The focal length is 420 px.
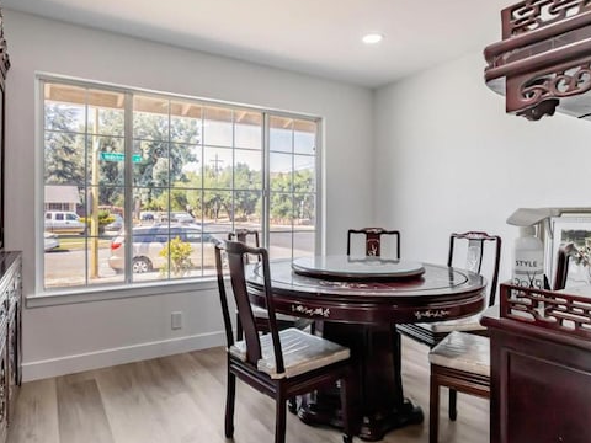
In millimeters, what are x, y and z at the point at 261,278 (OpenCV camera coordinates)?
(-181, 304, 2218)

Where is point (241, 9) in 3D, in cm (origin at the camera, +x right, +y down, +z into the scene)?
(-37, -146, 283)

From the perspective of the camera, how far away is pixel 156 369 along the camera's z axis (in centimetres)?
317

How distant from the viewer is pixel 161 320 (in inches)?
137

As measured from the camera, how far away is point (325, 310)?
1.90m

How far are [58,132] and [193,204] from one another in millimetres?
1194

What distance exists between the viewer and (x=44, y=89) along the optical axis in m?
3.07

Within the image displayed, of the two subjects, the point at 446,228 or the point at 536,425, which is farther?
the point at 446,228

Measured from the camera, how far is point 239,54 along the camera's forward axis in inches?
144

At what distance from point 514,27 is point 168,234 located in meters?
3.18

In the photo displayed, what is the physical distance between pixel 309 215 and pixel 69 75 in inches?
99.9

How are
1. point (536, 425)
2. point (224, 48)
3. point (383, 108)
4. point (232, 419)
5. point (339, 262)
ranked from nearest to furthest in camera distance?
point (536, 425), point (232, 419), point (339, 262), point (224, 48), point (383, 108)

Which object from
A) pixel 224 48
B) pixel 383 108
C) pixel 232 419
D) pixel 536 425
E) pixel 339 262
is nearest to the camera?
pixel 536 425

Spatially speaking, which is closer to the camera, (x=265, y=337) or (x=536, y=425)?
(x=536, y=425)

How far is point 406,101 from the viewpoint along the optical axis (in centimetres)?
428

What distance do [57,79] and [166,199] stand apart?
122cm

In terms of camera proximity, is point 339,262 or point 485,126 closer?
point 339,262

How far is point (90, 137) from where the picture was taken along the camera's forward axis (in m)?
3.25

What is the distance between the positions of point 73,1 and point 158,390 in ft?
8.74

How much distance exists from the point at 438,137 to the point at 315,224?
4.98 feet

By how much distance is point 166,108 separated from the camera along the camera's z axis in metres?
3.58

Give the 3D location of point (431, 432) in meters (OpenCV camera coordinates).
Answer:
(0.67, 1.04, 2.08)

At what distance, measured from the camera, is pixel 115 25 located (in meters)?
3.07
